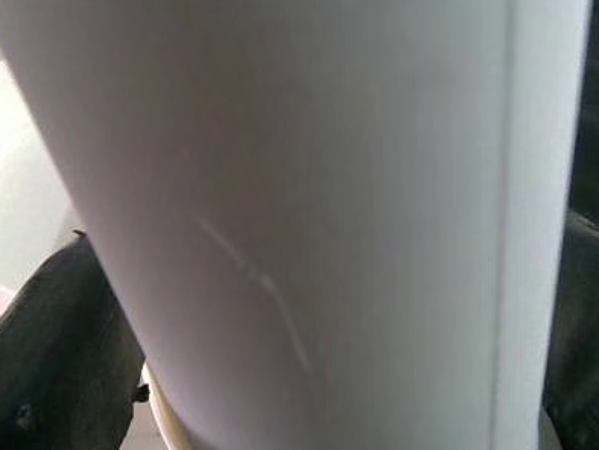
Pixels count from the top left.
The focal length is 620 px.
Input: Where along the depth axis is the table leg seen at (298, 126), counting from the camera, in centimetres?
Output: 4.4 cm
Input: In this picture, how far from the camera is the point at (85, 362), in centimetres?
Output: 6.6 cm
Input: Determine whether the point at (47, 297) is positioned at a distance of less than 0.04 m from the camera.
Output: No
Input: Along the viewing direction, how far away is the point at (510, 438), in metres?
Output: 0.063 m
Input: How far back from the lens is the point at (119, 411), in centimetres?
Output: 7.5 cm
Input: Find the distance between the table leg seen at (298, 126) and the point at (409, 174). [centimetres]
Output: 1.0 cm
